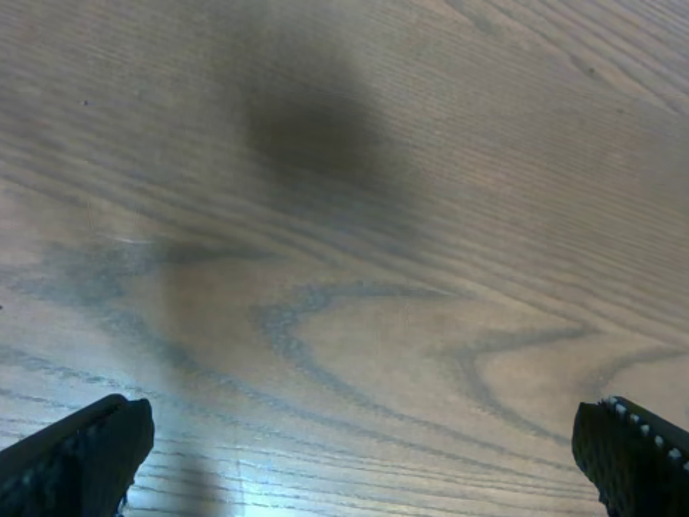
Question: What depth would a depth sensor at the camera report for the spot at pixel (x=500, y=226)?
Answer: 0.289 m

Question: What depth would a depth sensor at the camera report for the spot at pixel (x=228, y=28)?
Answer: 0.260 m

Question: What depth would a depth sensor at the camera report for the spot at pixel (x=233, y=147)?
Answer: 0.252 m

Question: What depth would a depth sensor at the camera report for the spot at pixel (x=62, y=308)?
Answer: 0.221 m

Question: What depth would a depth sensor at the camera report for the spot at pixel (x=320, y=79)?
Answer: 0.271 m

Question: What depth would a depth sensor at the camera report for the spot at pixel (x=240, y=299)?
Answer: 0.242 m

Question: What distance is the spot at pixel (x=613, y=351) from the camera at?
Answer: 0.300 m

